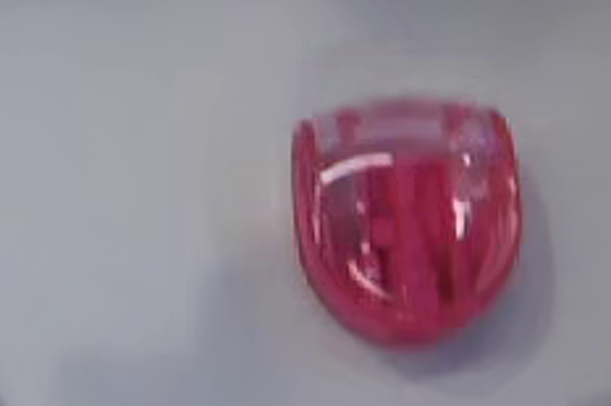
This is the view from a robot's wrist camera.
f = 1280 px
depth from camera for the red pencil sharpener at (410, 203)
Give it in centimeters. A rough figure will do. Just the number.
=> 22
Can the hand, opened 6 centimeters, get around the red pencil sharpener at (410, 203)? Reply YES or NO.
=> YES.
